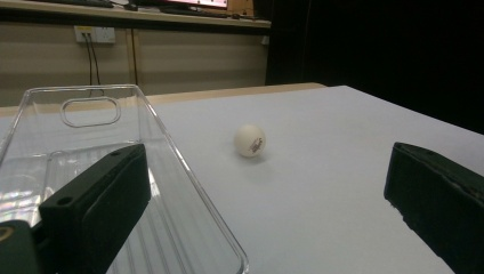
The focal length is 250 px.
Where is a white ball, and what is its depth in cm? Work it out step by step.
Position in the image: (249, 139)
Edge pixels: (249, 125), (249, 158)
Size in the image = 158 − 125 = 33 px
Actual size ≈ 4.0 cm
Depth = focal length × actual size / size in the image = 250 × 4.0 / 33 = 30.3 cm
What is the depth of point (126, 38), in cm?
133.2
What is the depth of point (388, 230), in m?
0.231
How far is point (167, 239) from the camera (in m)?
0.194
